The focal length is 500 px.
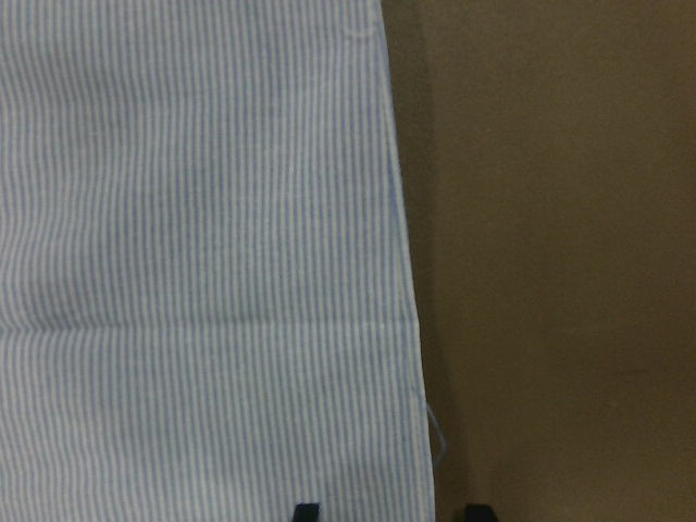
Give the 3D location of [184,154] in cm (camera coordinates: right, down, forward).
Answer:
(-4.9, -3.1, 15.0)

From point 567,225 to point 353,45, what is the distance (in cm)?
8.3

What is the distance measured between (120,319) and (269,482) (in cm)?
6.7

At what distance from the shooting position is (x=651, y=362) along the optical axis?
152mm

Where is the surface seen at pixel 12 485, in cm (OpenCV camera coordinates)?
(-10.4, 7.0, 15.5)

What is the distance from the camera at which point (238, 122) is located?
0.15 m

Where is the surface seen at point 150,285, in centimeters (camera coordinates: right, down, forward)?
(-6.0, 0.8, 15.1)

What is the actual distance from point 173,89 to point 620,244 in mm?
141

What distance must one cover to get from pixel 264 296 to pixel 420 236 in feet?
0.16

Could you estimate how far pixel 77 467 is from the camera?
0.15 metres

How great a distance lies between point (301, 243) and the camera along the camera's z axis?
0.488ft

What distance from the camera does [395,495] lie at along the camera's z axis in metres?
0.15

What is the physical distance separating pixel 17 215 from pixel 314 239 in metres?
0.09

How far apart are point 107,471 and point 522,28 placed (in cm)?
18.3

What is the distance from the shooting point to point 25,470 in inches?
6.08

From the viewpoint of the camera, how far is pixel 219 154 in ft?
0.49

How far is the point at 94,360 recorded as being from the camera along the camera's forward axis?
152 mm

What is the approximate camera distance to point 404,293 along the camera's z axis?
0.15 metres
